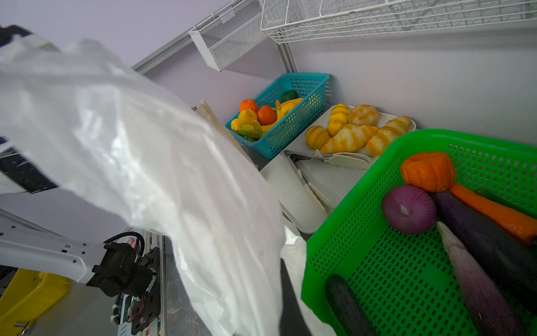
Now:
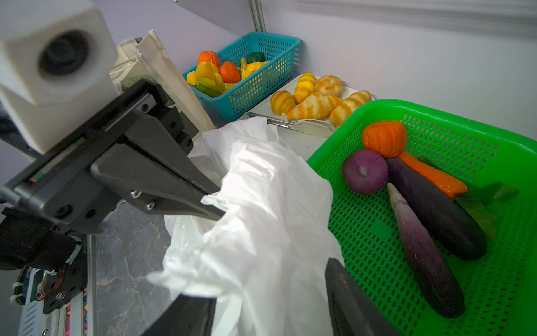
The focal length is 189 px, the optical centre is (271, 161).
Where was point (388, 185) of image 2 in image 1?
[439, 224]
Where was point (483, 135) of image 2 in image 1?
out of view
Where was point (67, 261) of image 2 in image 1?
[147, 289]
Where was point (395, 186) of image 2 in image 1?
[447, 225]
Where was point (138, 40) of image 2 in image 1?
[194, 109]
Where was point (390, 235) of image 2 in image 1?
[446, 285]
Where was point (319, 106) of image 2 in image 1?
[353, 138]
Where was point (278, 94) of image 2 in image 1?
[312, 130]
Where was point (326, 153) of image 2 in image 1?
[360, 194]
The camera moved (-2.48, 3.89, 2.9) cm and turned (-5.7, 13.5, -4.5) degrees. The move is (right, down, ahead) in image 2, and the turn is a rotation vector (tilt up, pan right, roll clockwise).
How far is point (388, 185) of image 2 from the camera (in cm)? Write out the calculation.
In image 1: (439, 224)
Lens distortion: small
With the camera's turn undone = (439, 224) rotated by (5.7, -13.5, 4.5) degrees = (365, 205)
Shift in x = 365 − 388 = -23 px
Pixels from centre = 365 − 271 = 94 px
Depth = (focal length × move right − pixels from centre × move ahead) / shift = (189 × (-2.48) − 94 × 2.9) / (-23) = (-468.72 − 272.6) / (-23) = -741.32 / (-23) = 32.2 cm
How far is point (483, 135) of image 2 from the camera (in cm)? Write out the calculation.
In image 1: out of view, so can't triangulate
Depth ≈ 27.7 cm
